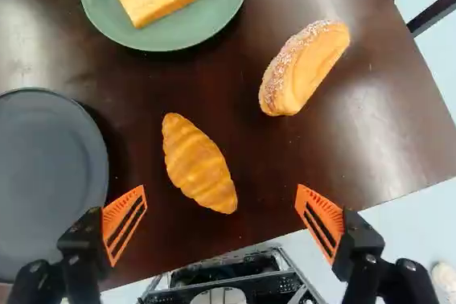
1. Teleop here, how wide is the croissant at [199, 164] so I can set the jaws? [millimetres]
68 mm
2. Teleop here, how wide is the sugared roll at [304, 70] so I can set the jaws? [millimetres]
60 mm
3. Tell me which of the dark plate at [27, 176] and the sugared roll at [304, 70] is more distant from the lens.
the dark plate
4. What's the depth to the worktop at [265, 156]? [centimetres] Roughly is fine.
26 cm
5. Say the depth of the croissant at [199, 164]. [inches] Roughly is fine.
8 in
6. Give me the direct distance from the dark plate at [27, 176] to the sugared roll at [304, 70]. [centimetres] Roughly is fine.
38 cm
